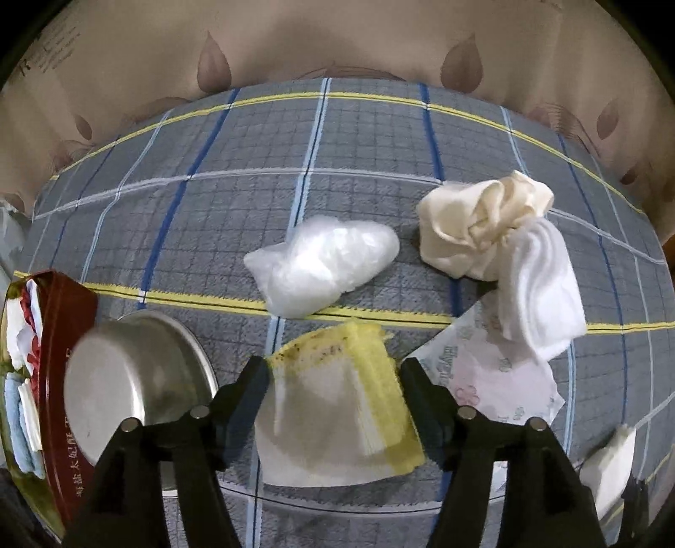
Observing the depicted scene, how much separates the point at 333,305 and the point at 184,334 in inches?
3.63

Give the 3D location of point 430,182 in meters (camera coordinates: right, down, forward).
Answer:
(0.072, -0.081, 0.173)

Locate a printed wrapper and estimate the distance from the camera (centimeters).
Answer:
(497, 371), 11.0 centimeters

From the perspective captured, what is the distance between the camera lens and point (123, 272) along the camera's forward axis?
154 mm

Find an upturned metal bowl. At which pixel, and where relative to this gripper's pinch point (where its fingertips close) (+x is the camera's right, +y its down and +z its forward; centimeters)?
[127,380], offset (-9.8, 0.8, -4.2)

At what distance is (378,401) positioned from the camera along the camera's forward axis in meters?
0.096

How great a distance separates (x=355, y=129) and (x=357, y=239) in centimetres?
14.3

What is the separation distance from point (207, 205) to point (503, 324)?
0.202 metres

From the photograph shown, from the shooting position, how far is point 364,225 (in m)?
0.114

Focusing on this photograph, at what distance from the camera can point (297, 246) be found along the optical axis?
11.1 centimetres

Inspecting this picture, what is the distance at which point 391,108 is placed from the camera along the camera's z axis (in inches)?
7.85

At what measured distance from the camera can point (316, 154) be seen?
183 mm

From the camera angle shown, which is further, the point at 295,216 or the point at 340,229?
the point at 295,216

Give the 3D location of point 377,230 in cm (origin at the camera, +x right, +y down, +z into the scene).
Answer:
(2.0, -2.7, 11.4)

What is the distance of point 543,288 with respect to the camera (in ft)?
0.295

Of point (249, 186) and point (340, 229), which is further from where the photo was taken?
point (249, 186)

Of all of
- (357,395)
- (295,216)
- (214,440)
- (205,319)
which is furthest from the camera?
(295,216)

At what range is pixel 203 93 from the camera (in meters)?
0.220

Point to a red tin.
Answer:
(63,337)

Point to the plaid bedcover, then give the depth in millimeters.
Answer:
[379, 139], 188 millimeters

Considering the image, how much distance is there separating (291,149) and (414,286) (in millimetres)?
145

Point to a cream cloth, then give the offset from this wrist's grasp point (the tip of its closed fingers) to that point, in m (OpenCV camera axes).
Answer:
(476, 219), offset (0.066, -0.067, -0.028)

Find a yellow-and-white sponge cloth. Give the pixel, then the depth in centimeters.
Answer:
(338, 413), 9.8 centimeters
